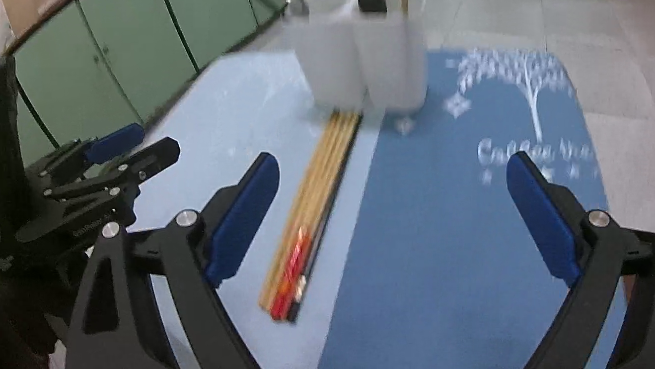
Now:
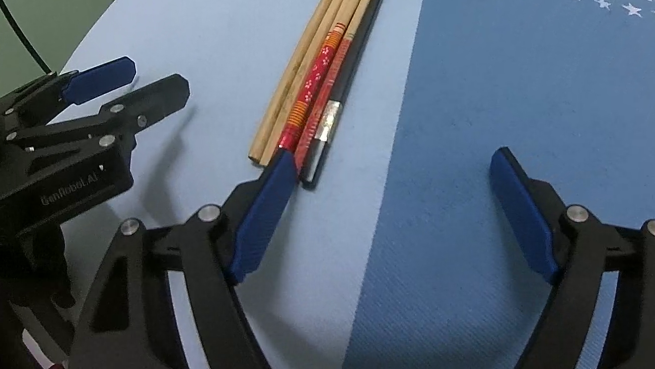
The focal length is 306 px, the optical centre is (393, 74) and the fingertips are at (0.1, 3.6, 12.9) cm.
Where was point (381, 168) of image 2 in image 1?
[328, 315]
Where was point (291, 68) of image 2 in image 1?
[278, 254]
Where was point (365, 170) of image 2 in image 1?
[319, 316]
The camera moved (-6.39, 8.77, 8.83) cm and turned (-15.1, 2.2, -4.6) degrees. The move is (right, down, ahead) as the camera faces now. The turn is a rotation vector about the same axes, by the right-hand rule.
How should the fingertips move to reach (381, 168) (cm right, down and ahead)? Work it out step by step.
In image 1: (328, 315)
Lens distortion: too large to triangulate
Estimated depth ≈ 12.2 cm
Right of the camera ≈ -0.5 cm
Down from the camera ≈ 3.9 cm
From the fingertips = (right, down, depth) - fingertips = (-0.5, 3.9, 12.2) - (0.1, 3.6, 12.9) = (-0.6, 0.3, -0.7) cm
Would the fingertips close on that exact spot? yes
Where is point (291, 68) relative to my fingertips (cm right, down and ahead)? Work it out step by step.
In image 1: (278, 254)
Lens distortion: too large to triangulate
Estimated depth ≈ 15.1 cm
Right of the camera ≈ -5.2 cm
Down from the camera ≈ -0.3 cm
From the fingertips = (right, down, depth) - fingertips = (-5.2, -0.3, 15.1) - (0.1, 3.6, 12.9) = (-5.3, -3.9, 2.2) cm
Would the fingertips close on that exact spot? no
